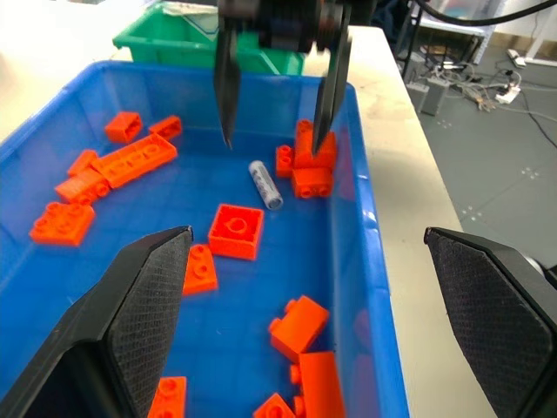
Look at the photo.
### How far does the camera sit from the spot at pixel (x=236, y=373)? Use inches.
Approx. 7.2 inches

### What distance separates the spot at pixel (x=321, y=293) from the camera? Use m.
Approx. 0.217 meters

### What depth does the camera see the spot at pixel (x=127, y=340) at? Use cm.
Approx. 6.1 centimeters

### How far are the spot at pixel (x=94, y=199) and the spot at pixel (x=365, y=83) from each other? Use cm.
Approx. 36.9 centimeters

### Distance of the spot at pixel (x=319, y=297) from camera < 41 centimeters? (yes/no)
Yes

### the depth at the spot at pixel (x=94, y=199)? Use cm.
Approx. 25.8 centimeters

